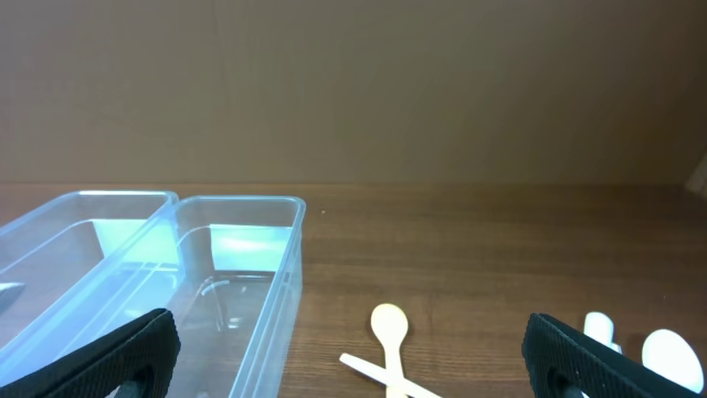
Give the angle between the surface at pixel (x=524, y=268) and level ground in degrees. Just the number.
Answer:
0
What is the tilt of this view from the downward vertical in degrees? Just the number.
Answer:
63
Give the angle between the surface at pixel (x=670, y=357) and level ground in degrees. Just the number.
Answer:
9
